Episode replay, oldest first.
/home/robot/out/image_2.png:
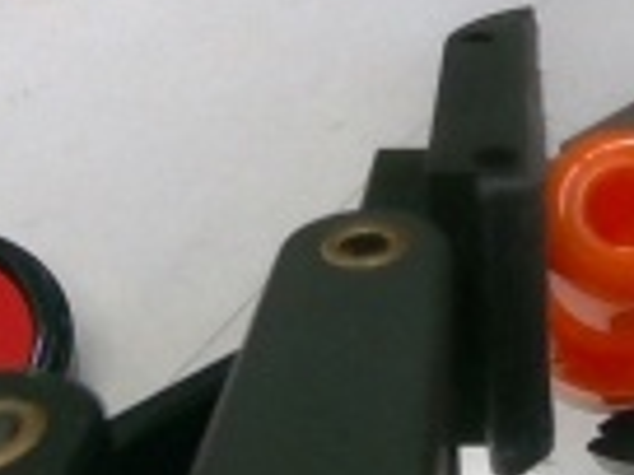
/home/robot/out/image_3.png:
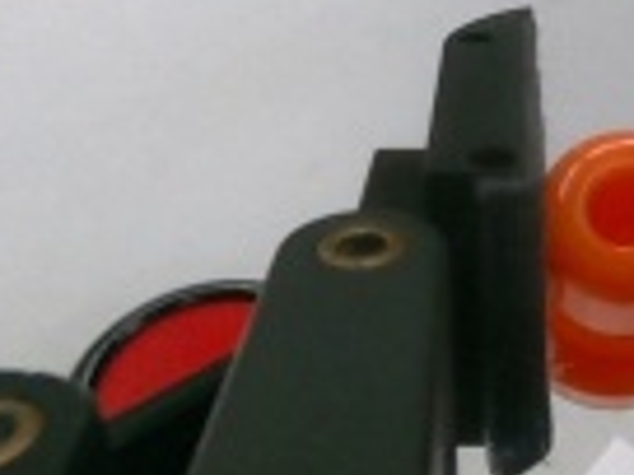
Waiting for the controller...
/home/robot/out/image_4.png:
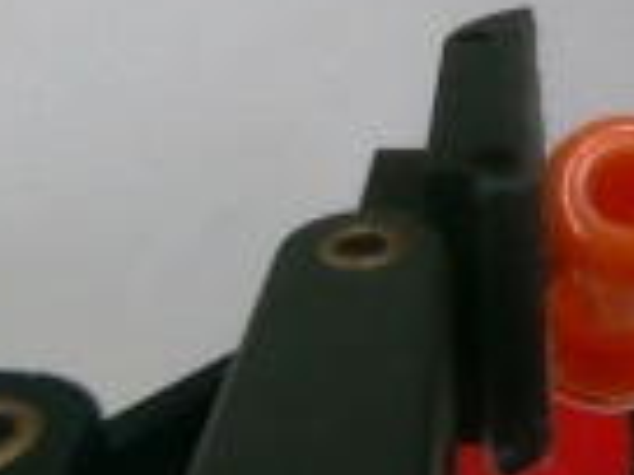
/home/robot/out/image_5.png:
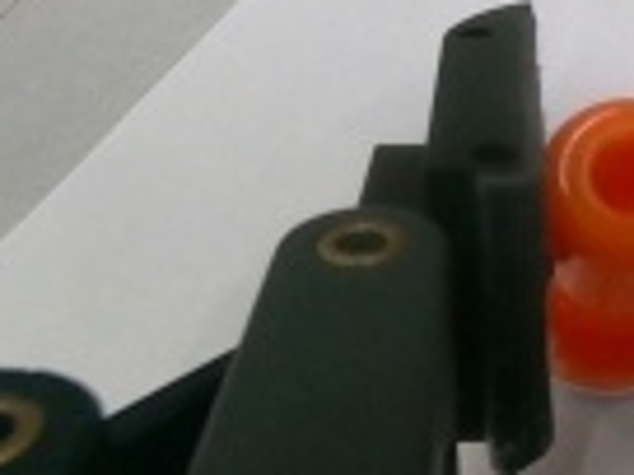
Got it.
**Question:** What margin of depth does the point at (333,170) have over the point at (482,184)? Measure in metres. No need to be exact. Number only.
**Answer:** 0.06

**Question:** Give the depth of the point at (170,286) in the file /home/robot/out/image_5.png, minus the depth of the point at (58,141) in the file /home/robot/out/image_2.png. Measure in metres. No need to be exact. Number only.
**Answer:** -0.14

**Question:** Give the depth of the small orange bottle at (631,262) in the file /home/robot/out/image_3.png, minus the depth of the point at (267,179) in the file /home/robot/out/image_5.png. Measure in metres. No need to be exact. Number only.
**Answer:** -0.04

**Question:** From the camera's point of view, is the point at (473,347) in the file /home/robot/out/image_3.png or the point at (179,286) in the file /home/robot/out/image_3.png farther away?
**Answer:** point at (179,286) in the file /home/robot/out/image_3.png

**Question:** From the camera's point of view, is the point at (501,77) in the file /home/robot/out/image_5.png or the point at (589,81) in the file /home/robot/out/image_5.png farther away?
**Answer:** point at (589,81) in the file /home/robot/out/image_5.png

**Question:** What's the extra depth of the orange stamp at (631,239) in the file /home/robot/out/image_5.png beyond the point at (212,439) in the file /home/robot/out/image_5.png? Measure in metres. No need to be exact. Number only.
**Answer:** 0.03

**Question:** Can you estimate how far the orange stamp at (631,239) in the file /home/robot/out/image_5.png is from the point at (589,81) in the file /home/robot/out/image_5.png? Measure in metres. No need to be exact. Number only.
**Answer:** 0.05

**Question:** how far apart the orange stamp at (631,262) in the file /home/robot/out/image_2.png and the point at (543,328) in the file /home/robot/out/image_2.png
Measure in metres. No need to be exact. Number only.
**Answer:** 0.02

